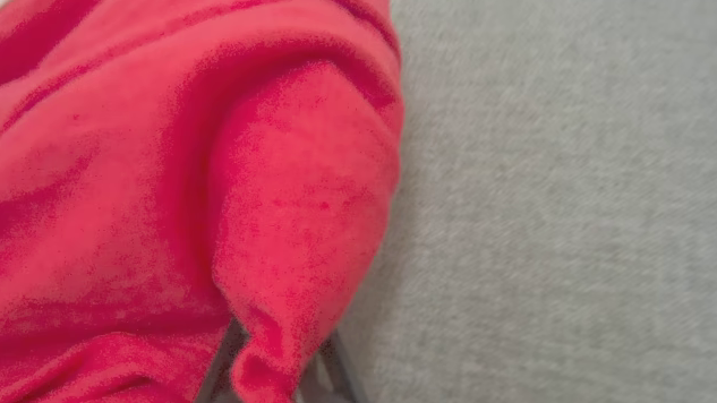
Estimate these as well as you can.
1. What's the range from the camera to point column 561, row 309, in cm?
11.2 cm
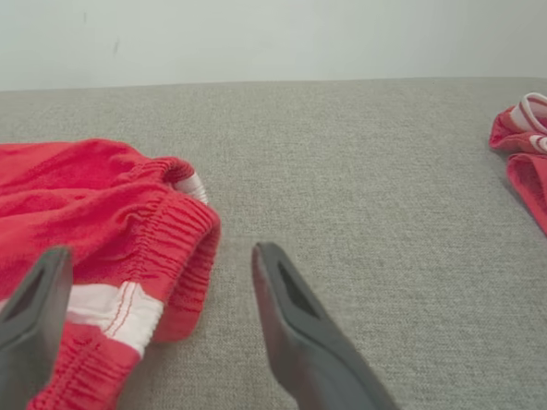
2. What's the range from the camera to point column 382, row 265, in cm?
21.8 cm
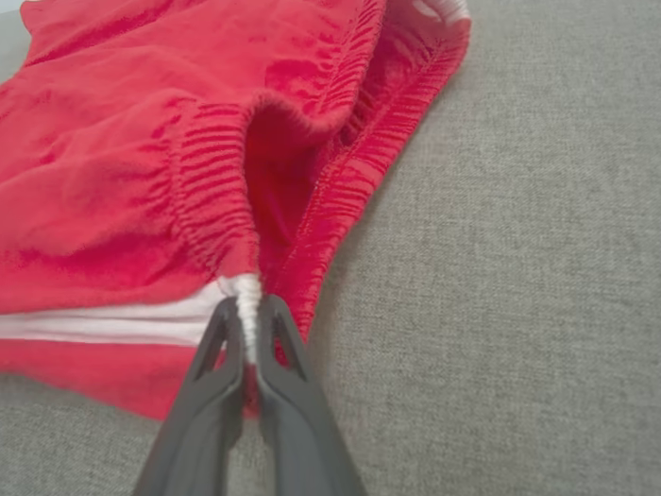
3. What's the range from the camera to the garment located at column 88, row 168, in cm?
14.2 cm
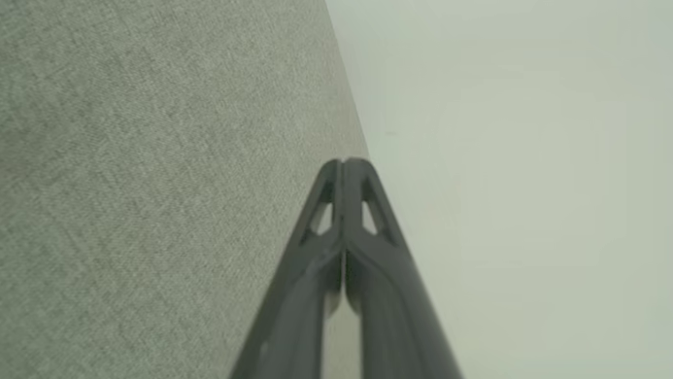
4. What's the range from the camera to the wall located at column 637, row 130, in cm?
58.8 cm
